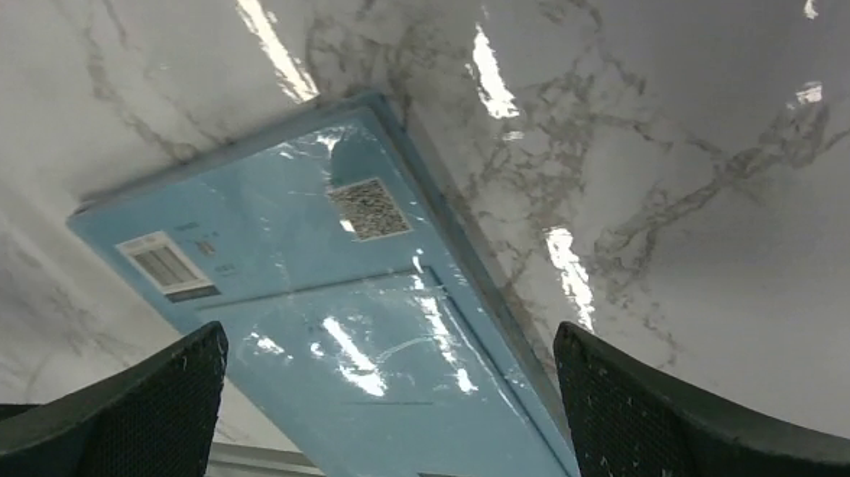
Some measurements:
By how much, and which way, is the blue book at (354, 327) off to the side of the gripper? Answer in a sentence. With respect to the gripper tips, the lateral displacement of the blue book at (354, 327) is 1.2 centimetres to the left.
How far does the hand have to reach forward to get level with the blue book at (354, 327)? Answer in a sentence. The forward offset of the blue book at (354, 327) from the gripper's fingertips along the approach axis is 2.7 centimetres.
